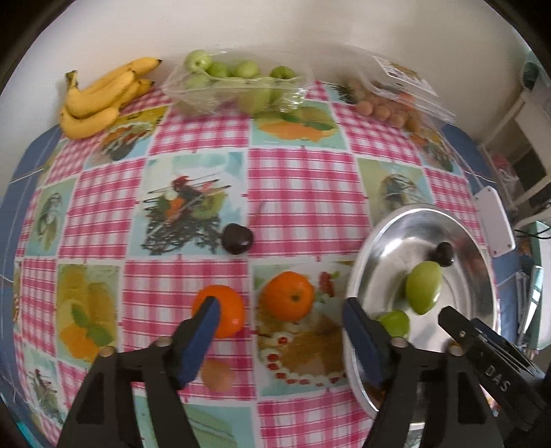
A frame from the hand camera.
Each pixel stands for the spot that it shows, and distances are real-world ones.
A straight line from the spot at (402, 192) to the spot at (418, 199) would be 0.029 m long.
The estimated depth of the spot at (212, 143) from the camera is 0.219 m.
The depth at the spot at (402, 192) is 0.228 m.
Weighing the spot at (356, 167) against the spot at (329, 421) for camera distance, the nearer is the spot at (329, 421).
